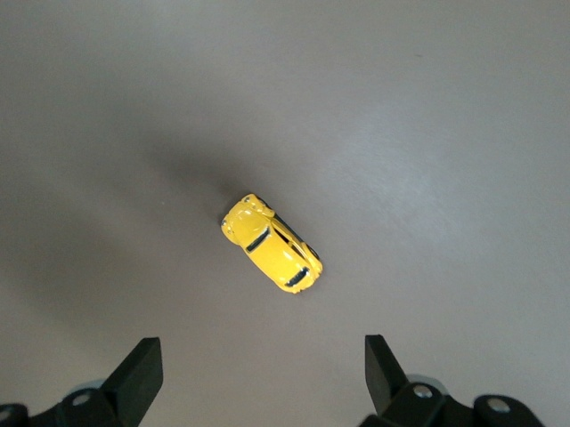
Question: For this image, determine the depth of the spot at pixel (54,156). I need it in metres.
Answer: 0.333m

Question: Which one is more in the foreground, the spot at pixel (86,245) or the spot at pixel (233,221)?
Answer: the spot at pixel (233,221)

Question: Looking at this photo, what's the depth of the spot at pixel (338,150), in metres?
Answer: 0.319m

